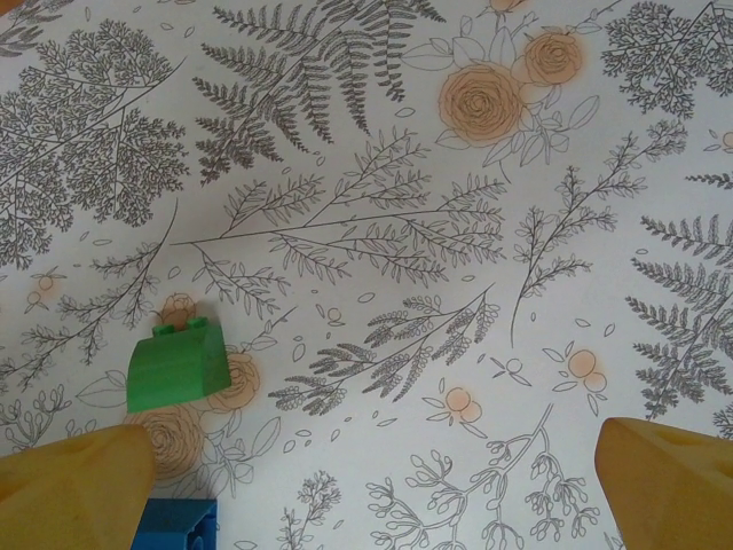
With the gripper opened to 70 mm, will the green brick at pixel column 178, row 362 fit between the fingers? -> Yes
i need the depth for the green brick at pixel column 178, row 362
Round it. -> Maybe 0.18 m.
